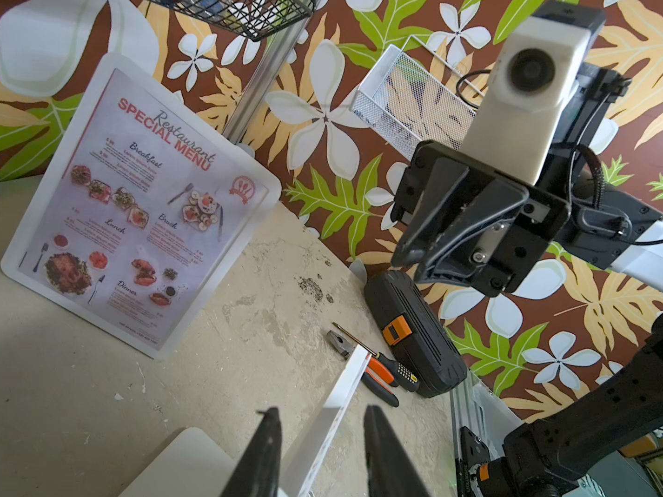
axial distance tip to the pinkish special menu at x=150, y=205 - 203 mm
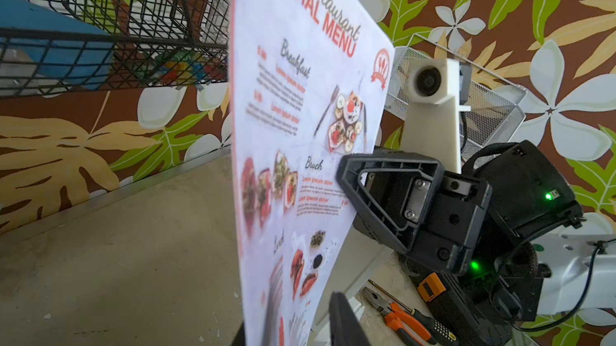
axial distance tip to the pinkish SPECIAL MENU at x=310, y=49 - 43 mm
